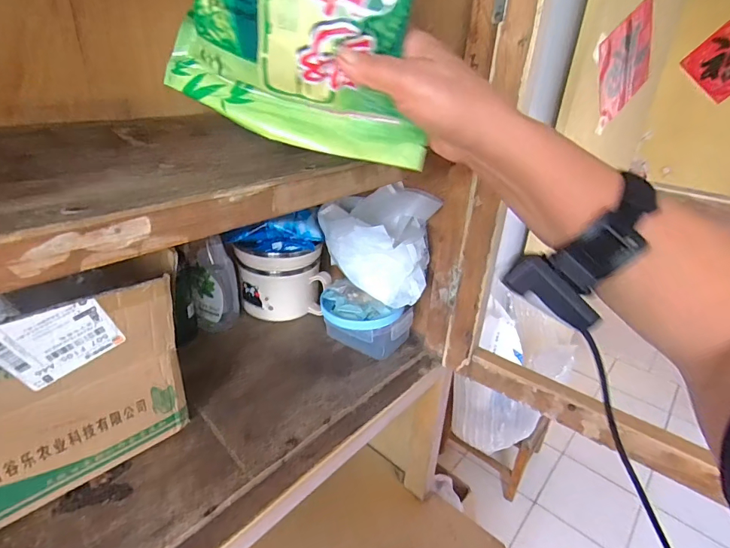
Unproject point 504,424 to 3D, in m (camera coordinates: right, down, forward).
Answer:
(0.444, 0.478, 1.348)

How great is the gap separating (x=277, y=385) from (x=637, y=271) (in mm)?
428

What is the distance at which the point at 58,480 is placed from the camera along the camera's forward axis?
397mm

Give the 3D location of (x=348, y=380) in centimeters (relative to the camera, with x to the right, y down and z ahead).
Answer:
(-2.3, 14.4, 57.1)

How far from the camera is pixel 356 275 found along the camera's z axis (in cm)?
58.0

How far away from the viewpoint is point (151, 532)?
1.239ft

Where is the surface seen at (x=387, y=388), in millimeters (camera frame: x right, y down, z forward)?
(30, 152, 563)

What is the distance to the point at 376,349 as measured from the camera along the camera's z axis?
1.978 feet

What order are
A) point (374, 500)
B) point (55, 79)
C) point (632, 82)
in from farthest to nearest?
1. point (632, 82)
2. point (374, 500)
3. point (55, 79)

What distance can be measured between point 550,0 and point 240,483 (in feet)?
5.790

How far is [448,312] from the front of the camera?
592mm

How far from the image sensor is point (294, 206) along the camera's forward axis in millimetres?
346

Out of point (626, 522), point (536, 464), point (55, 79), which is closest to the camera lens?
point (55, 79)

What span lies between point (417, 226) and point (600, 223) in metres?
0.312

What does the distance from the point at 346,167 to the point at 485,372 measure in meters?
0.344

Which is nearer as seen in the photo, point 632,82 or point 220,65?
point 220,65

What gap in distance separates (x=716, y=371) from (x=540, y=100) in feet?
5.195

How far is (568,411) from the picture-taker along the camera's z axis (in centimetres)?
51.2

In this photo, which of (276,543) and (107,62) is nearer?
(107,62)

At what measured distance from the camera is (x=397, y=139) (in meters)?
0.340

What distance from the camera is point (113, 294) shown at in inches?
13.54

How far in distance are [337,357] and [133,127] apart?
39.5 centimetres

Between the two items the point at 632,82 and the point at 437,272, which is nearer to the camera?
the point at 437,272
